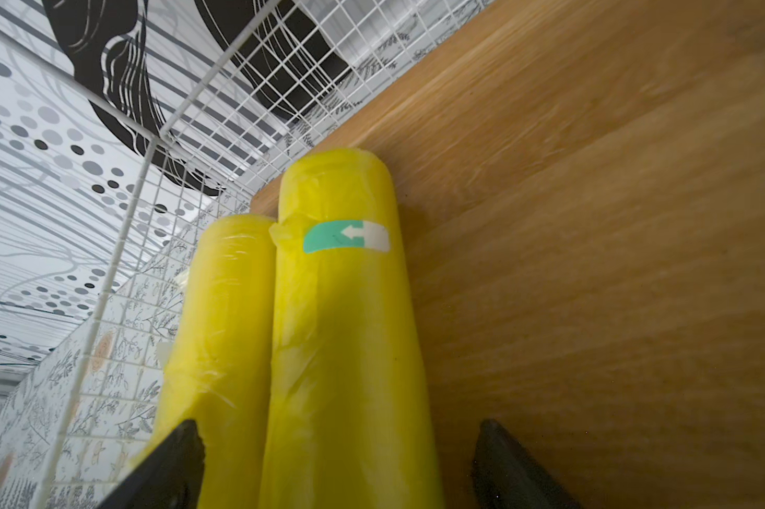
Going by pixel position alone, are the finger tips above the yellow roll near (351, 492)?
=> yes
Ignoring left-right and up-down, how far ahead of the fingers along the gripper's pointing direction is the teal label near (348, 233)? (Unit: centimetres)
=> 4.1 centimetres
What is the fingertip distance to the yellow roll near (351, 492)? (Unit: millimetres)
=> 17 millimetres
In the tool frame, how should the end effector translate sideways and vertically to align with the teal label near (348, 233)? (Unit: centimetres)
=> right by 0.2 centimetres and up by 3.8 centimetres
